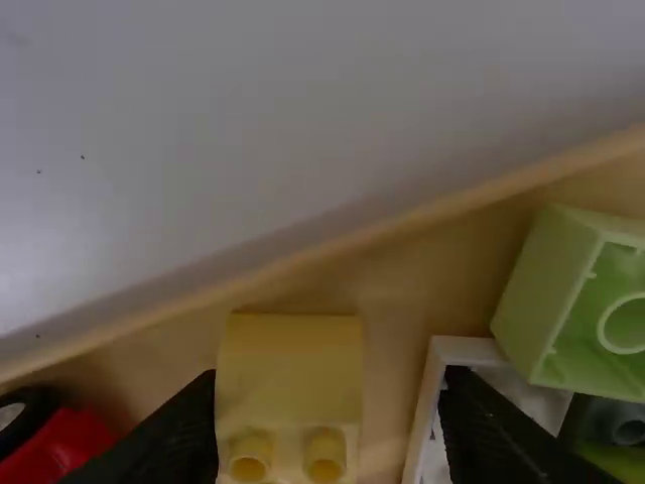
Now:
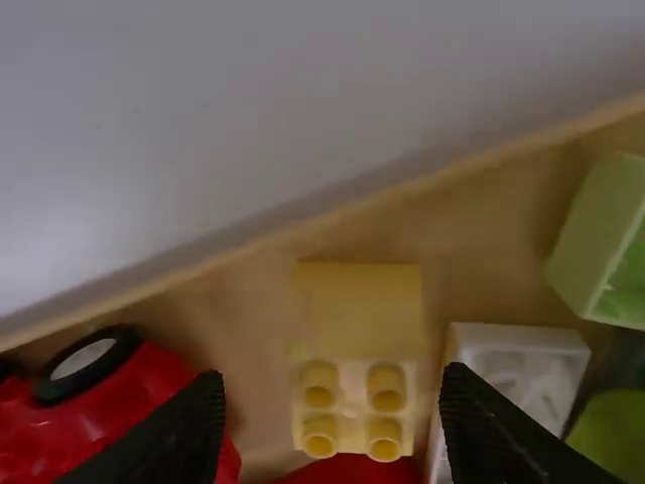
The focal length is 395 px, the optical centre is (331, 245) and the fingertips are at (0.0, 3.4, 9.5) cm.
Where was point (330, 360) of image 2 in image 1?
[262, 426]
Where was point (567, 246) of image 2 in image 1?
[513, 302]
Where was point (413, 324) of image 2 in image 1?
[353, 383]
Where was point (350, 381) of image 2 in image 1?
[284, 452]
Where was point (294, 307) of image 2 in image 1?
[225, 366]
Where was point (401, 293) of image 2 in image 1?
[340, 350]
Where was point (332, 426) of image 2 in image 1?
out of view
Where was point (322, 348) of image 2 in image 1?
[254, 413]
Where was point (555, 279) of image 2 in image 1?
[502, 339]
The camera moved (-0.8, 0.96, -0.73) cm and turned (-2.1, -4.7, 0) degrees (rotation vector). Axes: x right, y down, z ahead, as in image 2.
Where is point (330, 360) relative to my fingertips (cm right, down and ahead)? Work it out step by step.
Same point in image 1: (262, 426)
Lens distortion: small
Corrected for the turn = (262, 426) rotated by (2.1, 4.7, 0) degrees = (296, 407)
Parallax in y = 407 - 360 = 47 px
Pixels from centre = 407 - 245 = 162 px
Depth = (focal length * move down - pixels from centre * move ahead) / parallax = (395 * 0.96 - 162 * (-0.73)) / 47 = (379.2 - (-118.26)) / 47 = 497.46 / 47 = 10.6 cm
Right of the camera = (x - centre x) * depth / focal length = (330 - 331) * 10.6 / 395 = 0.0 cm
Down from the camera = (y - centre y) * depth / focal length = (360 - 245) * 10.6 / 395 = 3.1 cm
From the fingertips = (right, down, depth) - fingertips = (0.0, 3.1, 10.6) - (0.0, 3.4, 9.5) = (0.0, -0.3, 1.1) cm
Between the fingers? maybe
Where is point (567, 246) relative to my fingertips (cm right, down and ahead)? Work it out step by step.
Same point in image 1: (513, 302)
Lens distortion: small
Corrected for the turn = (513, 302) rotated by (2.1, 4.7, 0) degrees = (553, 289)
Parallax in y = 289 - 246 = 43 px
Pixels from centre = 289 - 245 = 44 px
Depth = (focal length * move down - pixels from centre * move ahead) / parallax = (395 * 0.96 - 44 * (-0.73)) / 43 = (379.2 - (-32.12)) / 43 = 411.32 / 43 = 9.6 cm
Right of the camera = (x - centre x) * depth / focal length = (567 - 331) * 9.6 / 395 = 5.7 cm
Down from the camera = (y - centre y) * depth / focal length = (246 - 245) * 9.6 / 395 = 0.0 cm
From the fingertips = (right, down, depth) - fingertips = (5.7, 0.0, 9.6) - (0.0, 3.4, 9.5) = (5.7, -3.4, 0.1) cm
Between the fingers? no
